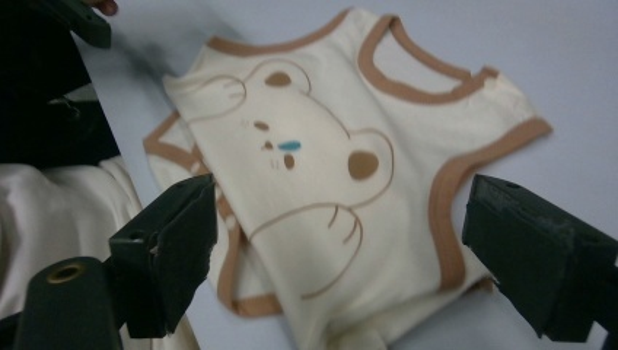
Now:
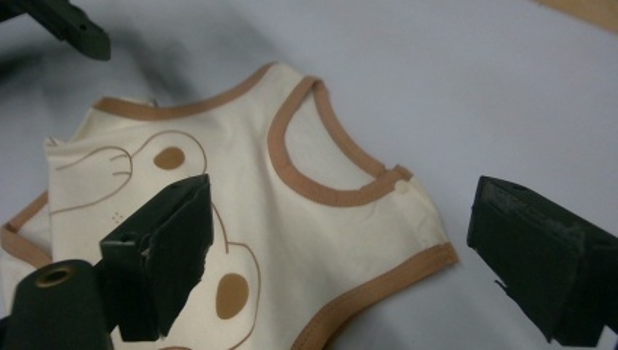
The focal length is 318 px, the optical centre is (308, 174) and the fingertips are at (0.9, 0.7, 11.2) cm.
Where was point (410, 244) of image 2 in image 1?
[507, 121]
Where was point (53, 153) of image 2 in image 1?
[173, 85]
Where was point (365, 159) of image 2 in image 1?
[450, 70]
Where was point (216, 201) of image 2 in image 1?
[329, 107]
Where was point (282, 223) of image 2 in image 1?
[390, 118]
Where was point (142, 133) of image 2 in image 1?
[248, 64]
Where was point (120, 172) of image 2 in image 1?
[235, 94]
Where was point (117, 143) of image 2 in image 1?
[228, 72]
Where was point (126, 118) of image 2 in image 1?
[231, 55]
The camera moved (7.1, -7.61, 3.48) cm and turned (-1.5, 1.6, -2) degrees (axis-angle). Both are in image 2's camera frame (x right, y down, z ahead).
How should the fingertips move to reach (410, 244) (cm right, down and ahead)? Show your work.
Same point in image 1: (507, 121)
Lens distortion: small
Corrected for the turn = (507, 121) rotated by (1.5, -1.6, 2) degrees = (498, 120)
Disparity in y = 120 - 244 = -124 px
Pixels from centre = 120 - 174 = -54 px
Depth = (focal length * move down - pixels from centre * move ahead) / disparity = (318 * (-7.61) - (-54) * 3.48) / (-124) = (-2419.98 - (-187.92)) / (-124) = -2232.06 / (-124) = 18.0 cm
Right of the camera = (x - centre x) * depth / focal length = (410 - 308) * 18.0 / 318 = 5.8 cm
Down from the camera = (y - centre y) * depth / focal length = (244 - 174) * 18.0 / 318 = 4.0 cm
From the fingertips = (right, down, depth) - fingertips = (5.8, 4.0, 18.0) - (0.9, 0.7, 11.2) = (4.9, 3.3, 6.8) cm
Would the fingertips close on that exact spot? no
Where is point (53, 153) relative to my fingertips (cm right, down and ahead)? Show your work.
Same point in image 1: (173, 85)
Lens distortion: small
Corrected for the turn = (173, 85) rotated by (1.5, -1.6, 2) degrees = (165, 70)
Disparity in x = 165 - 53 = 112 px
Pixels from centre = 165 - 308 = -143 px
Depth = (focal length * move right - pixels from centre * move ahead) / disparity = (318 * 7.1 - (-143) * 3.48) / 112 = (2257.8 - (-497.64)) / 112 = 2755.44 / 112 = 24.6 cm
Right of the camera ≈ -20.0 cm
Down from the camera ≈ -1.6 cm
From the fingertips = (right, down, depth) - fingertips = (-20.0, -1.6, 24.6) - (0.9, 0.7, 11.2) = (-20.9, -2.3, 13.4) cm
Would the fingertips close on that exact spot? no
